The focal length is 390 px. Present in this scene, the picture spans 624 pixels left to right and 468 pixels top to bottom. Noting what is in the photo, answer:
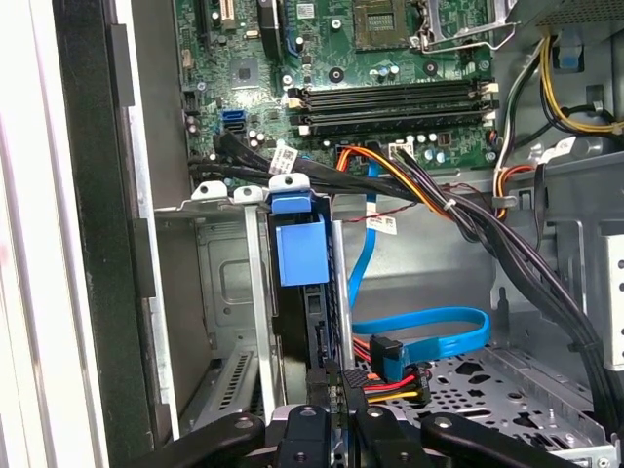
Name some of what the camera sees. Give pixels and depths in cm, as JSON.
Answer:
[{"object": "disk", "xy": [310, 322], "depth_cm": 17.4}, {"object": "drive cage", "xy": [220, 284], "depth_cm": 32.0}]

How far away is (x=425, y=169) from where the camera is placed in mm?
308

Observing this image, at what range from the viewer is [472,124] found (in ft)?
1.006

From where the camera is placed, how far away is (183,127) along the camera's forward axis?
0.955 feet

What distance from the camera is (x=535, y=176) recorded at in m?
0.250

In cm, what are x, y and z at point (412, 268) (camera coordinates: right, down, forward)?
(8.8, 2.6, 33.0)

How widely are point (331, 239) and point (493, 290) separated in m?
0.157

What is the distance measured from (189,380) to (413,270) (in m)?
0.196

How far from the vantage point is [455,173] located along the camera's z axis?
1.028 ft

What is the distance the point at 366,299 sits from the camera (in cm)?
32.9

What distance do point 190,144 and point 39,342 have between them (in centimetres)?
21.2

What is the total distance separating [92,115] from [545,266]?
240 mm

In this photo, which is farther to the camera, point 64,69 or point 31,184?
point 31,184

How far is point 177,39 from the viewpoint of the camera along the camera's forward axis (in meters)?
0.296

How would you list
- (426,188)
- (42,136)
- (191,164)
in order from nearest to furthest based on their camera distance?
1. (426,188)
2. (191,164)
3. (42,136)

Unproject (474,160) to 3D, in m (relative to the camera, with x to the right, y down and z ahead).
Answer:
(0.132, -0.063, 0.310)

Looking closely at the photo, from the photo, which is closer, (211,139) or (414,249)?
(211,139)

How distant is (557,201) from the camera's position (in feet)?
0.810
